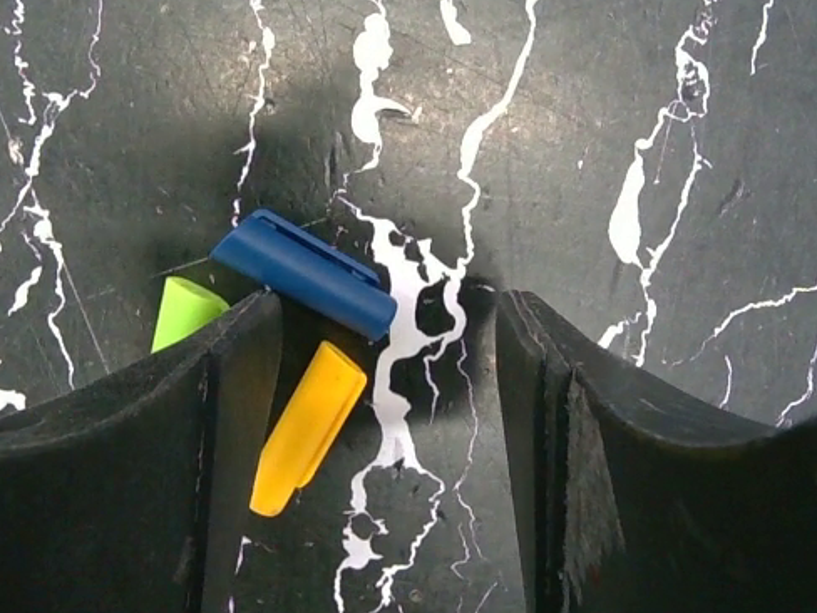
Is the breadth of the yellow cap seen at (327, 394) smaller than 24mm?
yes
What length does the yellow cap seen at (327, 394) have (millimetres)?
It's 42mm long.
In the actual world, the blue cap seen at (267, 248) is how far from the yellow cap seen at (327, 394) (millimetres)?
I'd say 36mm.
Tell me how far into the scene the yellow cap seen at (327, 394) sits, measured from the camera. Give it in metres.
Somewhere near 0.150m.
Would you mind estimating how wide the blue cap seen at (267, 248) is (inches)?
It measures about 0.6in.
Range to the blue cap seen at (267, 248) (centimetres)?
Looks like 14.4cm.
